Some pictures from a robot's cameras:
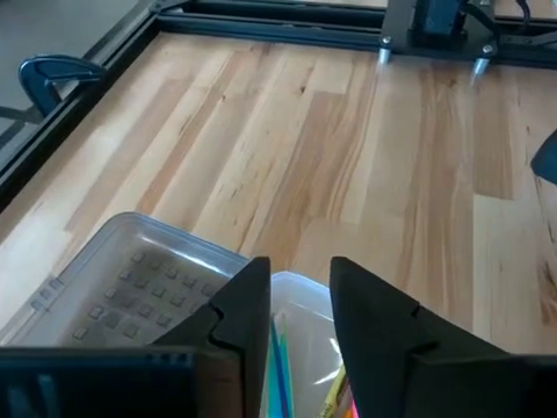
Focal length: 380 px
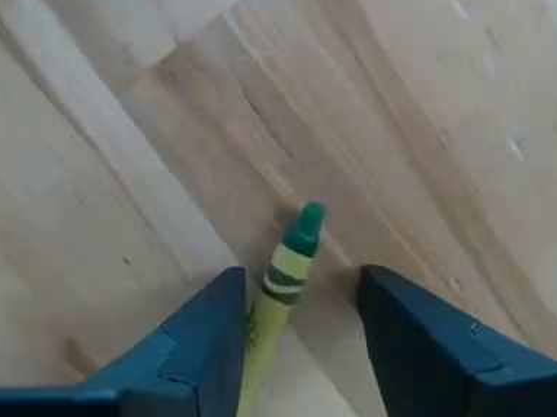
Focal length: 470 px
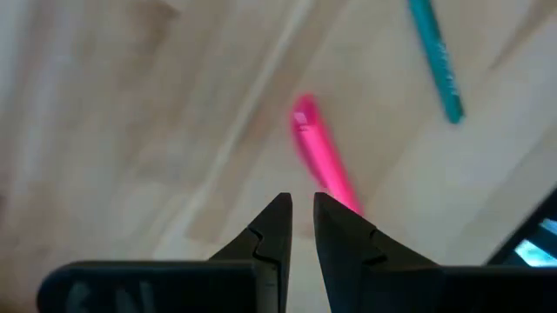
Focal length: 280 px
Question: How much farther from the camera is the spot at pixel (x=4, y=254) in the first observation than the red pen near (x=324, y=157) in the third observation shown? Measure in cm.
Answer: 17.1 centimetres.

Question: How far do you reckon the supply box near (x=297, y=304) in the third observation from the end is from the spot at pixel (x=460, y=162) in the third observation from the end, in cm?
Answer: 21.3 centimetres.

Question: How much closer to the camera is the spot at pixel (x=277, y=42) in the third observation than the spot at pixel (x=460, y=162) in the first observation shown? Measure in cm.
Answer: 23.7 centimetres.

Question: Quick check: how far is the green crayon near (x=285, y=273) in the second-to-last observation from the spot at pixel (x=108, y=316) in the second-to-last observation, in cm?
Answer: 4.0 centimetres.

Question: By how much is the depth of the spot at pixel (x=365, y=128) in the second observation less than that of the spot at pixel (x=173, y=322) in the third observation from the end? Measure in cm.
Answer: 17.2 centimetres.

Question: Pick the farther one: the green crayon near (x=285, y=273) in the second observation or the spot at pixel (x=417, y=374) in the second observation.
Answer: The green crayon near (x=285, y=273) in the second observation.

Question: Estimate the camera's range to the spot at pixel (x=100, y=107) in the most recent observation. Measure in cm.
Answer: 11.4 centimetres.

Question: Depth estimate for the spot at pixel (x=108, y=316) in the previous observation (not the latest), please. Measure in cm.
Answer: 10.1 centimetres.

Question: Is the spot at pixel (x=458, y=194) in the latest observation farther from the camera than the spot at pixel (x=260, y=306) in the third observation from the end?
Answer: Yes.

